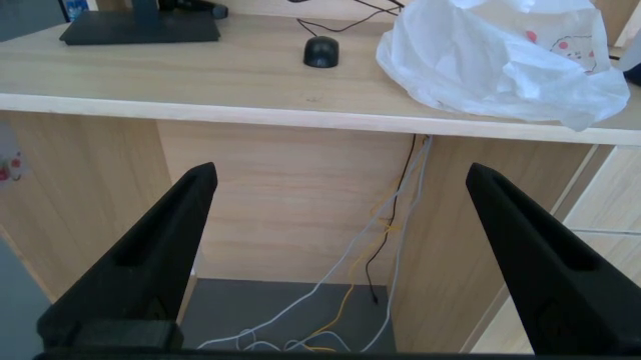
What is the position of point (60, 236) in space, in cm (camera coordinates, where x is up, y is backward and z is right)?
(-9.4, -61.3, -48.8)

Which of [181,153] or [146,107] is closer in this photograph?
[146,107]

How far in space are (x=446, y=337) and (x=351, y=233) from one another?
17.80 inches

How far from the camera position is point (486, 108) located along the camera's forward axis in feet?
1.098

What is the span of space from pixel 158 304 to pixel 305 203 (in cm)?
96.8

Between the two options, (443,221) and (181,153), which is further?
(181,153)

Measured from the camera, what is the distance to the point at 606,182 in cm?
40.5

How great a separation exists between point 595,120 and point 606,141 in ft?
0.361

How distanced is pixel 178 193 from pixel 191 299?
1.273 metres

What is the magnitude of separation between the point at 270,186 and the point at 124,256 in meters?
0.938

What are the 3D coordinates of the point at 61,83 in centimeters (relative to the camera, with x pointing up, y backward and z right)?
(11.6, -36.9, -29.3)

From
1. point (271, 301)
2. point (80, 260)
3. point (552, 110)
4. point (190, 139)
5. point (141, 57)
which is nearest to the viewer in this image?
point (552, 110)

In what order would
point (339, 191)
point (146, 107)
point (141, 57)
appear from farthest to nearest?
point (339, 191), point (141, 57), point (146, 107)

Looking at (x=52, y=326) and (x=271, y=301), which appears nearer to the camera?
(x=52, y=326)

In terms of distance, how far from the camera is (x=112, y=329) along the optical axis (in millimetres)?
64

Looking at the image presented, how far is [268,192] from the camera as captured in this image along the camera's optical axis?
103.1 cm

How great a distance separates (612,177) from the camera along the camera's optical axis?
40.1cm

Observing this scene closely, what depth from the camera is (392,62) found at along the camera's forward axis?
0.417 m

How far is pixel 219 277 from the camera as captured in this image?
130.1 cm

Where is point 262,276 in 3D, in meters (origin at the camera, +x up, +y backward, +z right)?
(-0.356, -1.300, -0.230)

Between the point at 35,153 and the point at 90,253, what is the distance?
262 millimetres

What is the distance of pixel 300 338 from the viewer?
1140mm

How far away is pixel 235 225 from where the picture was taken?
3.700 ft
